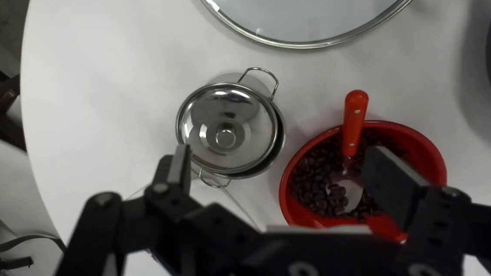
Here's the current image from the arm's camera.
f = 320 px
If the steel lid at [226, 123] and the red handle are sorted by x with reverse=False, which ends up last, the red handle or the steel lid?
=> the red handle
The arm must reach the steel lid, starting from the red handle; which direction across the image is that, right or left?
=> left
